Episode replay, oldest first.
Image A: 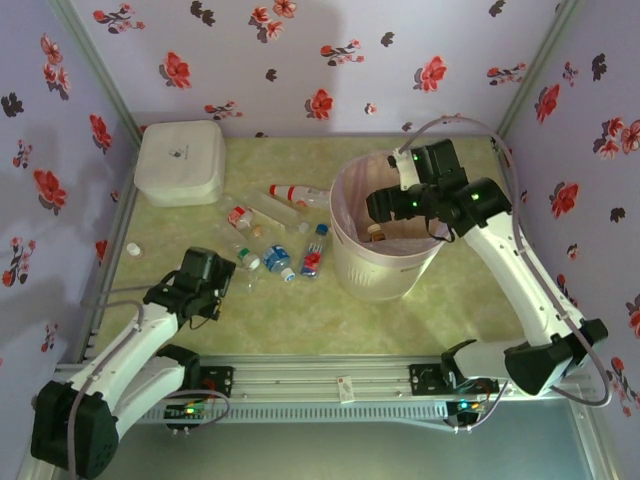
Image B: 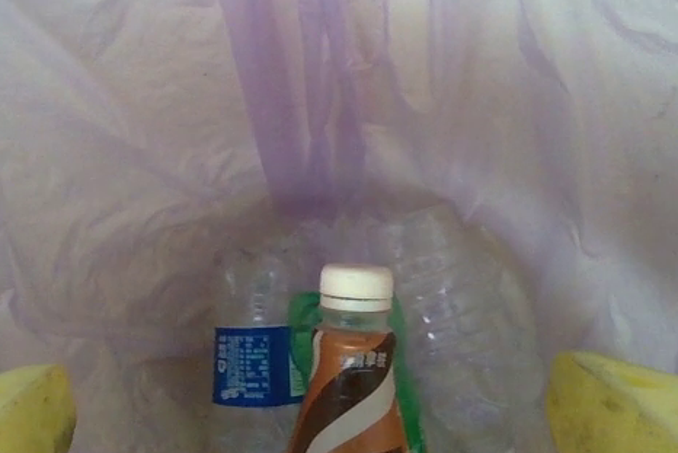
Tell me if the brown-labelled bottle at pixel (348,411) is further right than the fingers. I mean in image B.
Yep
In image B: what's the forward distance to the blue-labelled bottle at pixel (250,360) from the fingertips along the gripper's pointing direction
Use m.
About 0.167 meters
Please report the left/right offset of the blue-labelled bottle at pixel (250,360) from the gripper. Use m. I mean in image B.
Left: 0.028 meters
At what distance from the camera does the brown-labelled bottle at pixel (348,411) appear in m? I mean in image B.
About 0.231 meters
